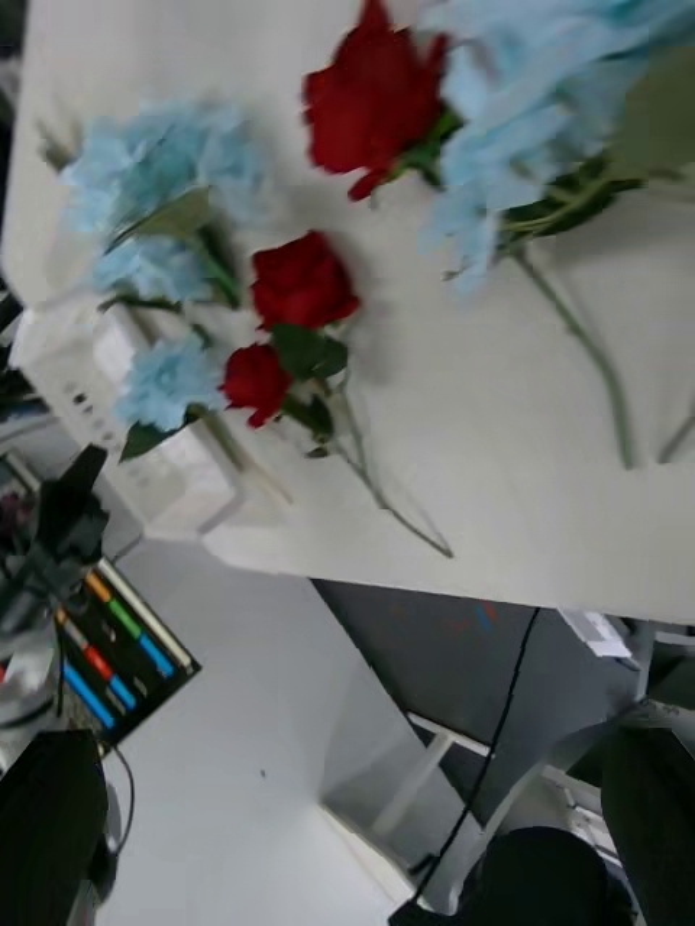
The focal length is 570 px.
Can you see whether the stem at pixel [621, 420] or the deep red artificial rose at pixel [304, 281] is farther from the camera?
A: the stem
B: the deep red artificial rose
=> B
